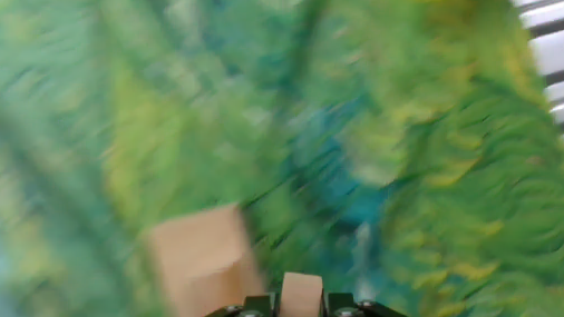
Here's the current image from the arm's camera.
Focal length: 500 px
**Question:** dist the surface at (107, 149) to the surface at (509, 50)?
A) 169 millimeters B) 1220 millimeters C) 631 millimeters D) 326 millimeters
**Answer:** D)

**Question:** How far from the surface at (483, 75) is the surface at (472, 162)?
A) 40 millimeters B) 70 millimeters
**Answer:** B)

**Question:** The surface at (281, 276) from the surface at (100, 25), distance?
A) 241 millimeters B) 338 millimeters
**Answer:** A)

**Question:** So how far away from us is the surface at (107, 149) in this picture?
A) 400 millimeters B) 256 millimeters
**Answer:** A)

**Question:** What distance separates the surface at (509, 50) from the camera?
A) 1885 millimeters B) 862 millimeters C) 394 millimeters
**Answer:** C)

